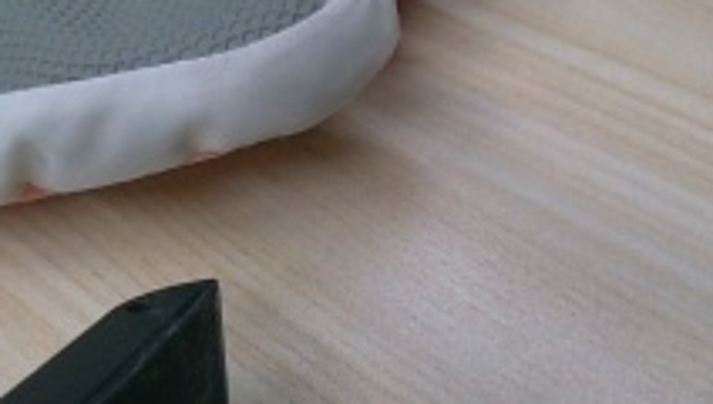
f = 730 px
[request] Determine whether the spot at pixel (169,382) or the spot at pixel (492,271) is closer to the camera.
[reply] The spot at pixel (169,382) is closest.
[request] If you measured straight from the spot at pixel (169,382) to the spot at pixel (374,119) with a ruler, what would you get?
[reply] 67 mm or so.
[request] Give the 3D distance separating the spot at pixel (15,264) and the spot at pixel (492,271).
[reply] They're about 74 mm apart.
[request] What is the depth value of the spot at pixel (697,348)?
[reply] The spot at pixel (697,348) sits about 100 mm away.
